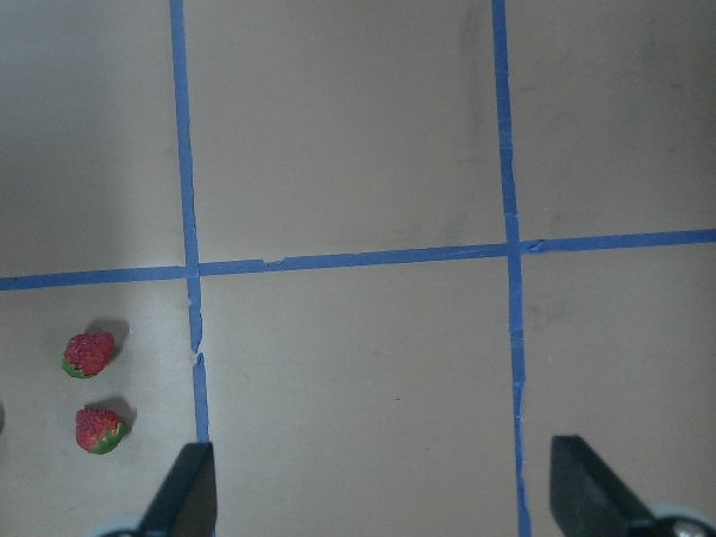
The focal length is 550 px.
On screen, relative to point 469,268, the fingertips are lower.
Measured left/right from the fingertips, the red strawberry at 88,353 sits 192 millimetres left.
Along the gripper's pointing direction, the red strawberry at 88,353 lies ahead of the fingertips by 229 millimetres.
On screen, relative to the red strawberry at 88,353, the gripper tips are lower.
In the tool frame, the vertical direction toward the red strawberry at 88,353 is down.
